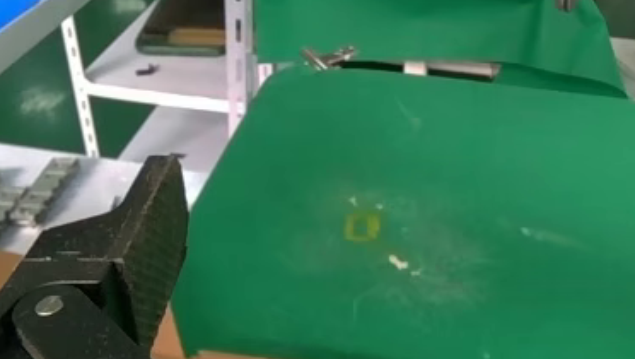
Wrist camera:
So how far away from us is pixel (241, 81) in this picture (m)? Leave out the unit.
0.91

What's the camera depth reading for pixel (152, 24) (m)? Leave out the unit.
1.91

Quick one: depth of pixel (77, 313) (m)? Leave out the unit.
0.11

